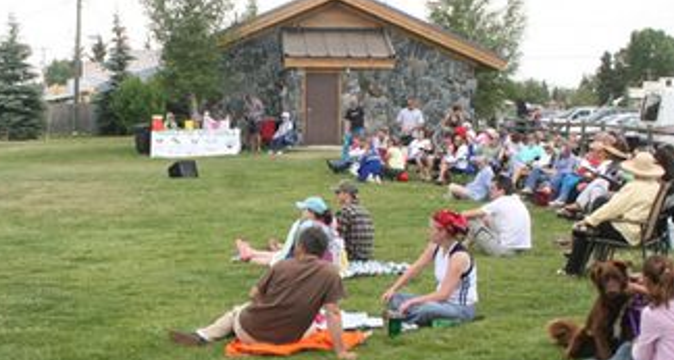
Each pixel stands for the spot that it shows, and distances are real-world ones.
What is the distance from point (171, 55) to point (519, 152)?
14141 millimetres

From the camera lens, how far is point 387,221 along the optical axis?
15830mm

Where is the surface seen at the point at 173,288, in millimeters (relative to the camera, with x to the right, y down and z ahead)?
(-1556, 1031, 10358)

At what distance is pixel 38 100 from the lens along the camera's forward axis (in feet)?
151

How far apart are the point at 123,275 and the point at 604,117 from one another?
111 ft

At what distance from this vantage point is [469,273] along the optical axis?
8.89 m

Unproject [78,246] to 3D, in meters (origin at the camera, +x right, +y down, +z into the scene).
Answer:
(-3.17, 0.82, 13.24)

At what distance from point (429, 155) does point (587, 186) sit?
7168mm

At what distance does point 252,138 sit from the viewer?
2980 centimetres

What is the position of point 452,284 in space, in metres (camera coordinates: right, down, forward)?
(0.92, 0.83, 8.83)

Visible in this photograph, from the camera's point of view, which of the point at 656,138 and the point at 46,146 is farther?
the point at 46,146

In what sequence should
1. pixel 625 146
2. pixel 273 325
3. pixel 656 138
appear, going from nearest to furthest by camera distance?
pixel 273 325 < pixel 625 146 < pixel 656 138

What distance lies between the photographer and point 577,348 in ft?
24.3

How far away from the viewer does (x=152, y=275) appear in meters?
11.1

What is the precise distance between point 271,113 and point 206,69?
237 centimetres

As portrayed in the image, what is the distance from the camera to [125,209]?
1740cm

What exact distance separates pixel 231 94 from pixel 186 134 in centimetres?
387

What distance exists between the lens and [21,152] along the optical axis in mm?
33231

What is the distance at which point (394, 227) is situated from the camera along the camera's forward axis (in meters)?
15.2

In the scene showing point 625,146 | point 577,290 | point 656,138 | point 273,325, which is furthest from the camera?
point 656,138

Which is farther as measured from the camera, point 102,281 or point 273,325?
point 102,281

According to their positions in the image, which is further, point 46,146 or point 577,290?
point 46,146

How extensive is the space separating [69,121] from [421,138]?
2866 centimetres
